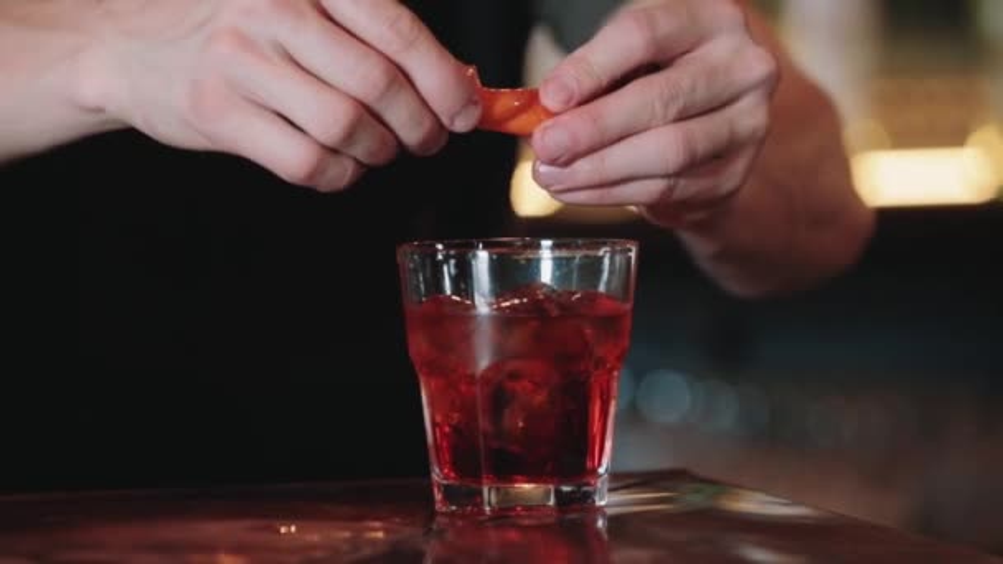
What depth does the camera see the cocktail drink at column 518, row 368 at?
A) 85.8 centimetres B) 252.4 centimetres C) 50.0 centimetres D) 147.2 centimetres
A

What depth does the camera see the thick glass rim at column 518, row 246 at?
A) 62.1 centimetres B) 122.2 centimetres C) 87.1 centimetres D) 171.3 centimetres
C

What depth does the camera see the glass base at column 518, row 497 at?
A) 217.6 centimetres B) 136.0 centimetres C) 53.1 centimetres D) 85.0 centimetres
D

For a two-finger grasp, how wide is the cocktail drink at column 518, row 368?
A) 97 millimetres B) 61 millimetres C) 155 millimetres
A

